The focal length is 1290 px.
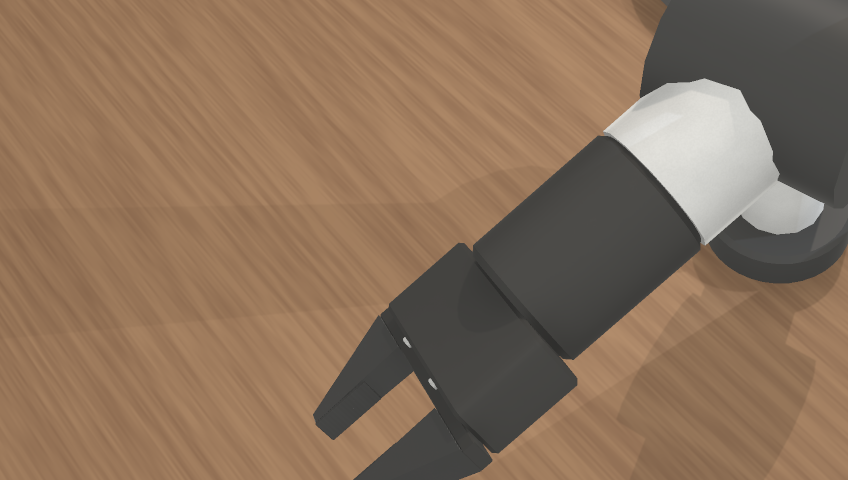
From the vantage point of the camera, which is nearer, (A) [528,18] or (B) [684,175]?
(B) [684,175]

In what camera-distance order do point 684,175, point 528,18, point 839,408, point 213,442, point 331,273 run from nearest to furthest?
point 684,175 < point 839,408 < point 213,442 < point 331,273 < point 528,18

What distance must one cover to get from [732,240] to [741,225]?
1.4 centimetres

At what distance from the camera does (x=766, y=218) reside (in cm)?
89.4

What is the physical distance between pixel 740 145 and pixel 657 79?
0.146ft

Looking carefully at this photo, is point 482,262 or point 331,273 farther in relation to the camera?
point 331,273

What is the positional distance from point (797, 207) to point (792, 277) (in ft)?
0.197

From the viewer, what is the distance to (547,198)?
1.667 feet

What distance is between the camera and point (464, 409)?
1.584ft

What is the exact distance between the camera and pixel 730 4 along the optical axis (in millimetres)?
493

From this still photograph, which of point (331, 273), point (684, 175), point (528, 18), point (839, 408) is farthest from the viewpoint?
point (528, 18)

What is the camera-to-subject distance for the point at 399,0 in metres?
1.123

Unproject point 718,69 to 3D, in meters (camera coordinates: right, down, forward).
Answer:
(0.113, -0.065, 0.495)

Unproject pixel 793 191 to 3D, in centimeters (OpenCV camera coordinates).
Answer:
(24.5, -3.2, 86.0)

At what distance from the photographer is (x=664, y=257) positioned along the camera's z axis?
501 mm

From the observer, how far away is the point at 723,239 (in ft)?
2.994

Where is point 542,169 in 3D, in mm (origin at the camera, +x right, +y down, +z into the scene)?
(92, -55, 1007)

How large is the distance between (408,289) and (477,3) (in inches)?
23.51

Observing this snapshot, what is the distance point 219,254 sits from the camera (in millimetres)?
1010

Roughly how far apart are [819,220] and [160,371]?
0.489 metres

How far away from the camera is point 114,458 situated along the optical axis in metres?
0.930

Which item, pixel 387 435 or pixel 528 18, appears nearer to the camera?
pixel 387 435

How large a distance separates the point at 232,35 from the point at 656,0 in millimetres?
366
